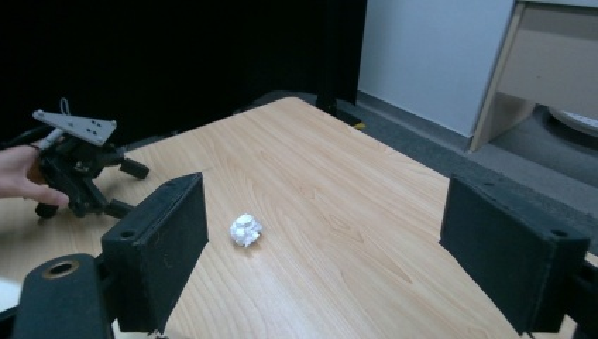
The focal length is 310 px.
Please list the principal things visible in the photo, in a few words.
Table, crumpled white wad, black gripper jaws, hand, black device with metal plate.
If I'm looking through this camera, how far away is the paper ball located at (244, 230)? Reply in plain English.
Somewhere near 0.370 meters.
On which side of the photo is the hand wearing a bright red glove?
The hand at left is bare.
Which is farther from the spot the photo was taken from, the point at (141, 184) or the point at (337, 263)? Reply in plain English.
The point at (141, 184) sits farther back.
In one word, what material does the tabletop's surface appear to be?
Wood
